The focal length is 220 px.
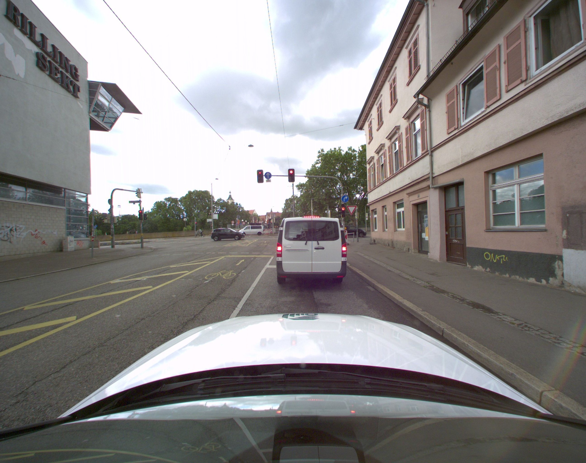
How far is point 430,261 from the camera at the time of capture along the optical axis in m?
8.98

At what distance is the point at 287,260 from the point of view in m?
5.57

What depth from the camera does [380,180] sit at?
53.0ft

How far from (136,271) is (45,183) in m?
12.3

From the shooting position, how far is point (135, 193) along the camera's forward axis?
2674cm

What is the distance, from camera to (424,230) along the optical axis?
10.9m

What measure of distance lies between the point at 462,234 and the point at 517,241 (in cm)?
231

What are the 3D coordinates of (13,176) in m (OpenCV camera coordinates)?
(-15.82, -2.97, 12.25)

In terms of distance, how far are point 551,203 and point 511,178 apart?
134 centimetres

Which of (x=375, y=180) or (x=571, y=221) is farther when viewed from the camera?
(x=375, y=180)

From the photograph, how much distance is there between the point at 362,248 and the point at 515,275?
883cm

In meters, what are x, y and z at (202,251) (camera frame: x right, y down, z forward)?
(-6.30, 1.40, 14.65)

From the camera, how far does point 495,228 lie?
6.67m

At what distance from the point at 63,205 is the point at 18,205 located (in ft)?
11.8

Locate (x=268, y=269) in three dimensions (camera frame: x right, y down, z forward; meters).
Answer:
(-1.07, 1.46, 8.33)

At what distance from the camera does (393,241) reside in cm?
1404

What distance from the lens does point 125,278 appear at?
703cm

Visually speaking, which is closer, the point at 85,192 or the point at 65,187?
the point at 65,187

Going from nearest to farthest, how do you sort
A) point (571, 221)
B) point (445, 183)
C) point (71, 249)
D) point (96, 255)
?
1. point (571, 221)
2. point (445, 183)
3. point (96, 255)
4. point (71, 249)

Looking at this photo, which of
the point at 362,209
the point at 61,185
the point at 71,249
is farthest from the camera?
the point at 362,209

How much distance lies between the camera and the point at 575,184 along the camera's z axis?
461cm

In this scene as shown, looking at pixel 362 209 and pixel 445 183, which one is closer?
pixel 445 183

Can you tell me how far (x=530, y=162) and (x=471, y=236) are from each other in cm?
260
